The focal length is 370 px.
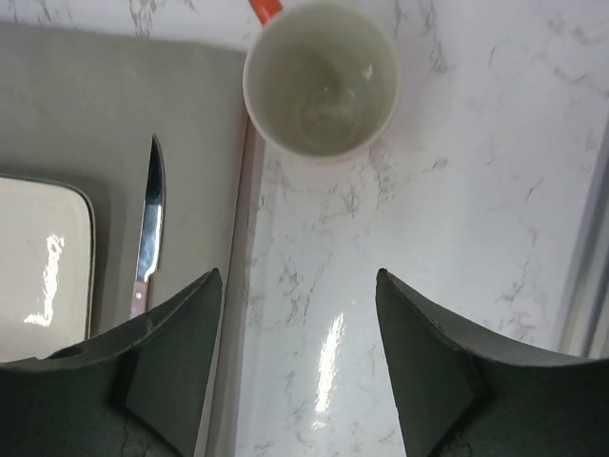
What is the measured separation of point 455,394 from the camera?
0.073m

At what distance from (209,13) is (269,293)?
0.230m

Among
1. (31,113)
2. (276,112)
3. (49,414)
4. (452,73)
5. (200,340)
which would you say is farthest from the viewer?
(31,113)

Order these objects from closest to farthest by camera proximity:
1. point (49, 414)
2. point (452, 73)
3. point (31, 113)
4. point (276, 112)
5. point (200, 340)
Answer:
point (49, 414) → point (200, 340) → point (276, 112) → point (452, 73) → point (31, 113)

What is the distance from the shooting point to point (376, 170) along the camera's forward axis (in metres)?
0.293

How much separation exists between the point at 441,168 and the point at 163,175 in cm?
22.1

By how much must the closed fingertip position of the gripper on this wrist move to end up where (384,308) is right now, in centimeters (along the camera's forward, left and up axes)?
(-1.5, -3.1, -0.8)

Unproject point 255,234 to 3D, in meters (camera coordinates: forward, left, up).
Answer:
(0.308, 0.039, -0.004)

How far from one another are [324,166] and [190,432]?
0.226 metres

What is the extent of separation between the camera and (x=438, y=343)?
81 mm

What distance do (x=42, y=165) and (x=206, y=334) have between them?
0.911ft

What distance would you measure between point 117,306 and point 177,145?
0.147m

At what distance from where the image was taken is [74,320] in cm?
30.1

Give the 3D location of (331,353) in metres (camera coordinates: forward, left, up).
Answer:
(0.313, -0.024, -0.105)

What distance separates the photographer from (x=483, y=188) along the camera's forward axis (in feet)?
0.939

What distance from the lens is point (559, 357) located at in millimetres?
67

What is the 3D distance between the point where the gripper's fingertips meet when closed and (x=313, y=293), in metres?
0.164

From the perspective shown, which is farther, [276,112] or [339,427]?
[339,427]

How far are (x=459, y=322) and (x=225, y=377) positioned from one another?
0.897 ft

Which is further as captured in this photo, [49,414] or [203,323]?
[203,323]

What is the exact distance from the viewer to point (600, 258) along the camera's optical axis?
0.289m

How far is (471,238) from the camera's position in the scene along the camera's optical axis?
0.291 m

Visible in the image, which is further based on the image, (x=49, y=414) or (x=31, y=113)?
(x=31, y=113)

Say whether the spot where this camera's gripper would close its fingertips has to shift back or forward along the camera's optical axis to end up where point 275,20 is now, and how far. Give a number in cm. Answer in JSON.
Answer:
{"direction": "forward", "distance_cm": 4.7}

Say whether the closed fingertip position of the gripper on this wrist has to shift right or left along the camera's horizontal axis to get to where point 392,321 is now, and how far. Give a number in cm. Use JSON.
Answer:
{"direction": "right", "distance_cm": 3.1}

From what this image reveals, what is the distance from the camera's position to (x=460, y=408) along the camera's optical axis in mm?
71

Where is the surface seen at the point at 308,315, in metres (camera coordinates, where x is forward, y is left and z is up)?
(0.312, -0.005, -0.072)
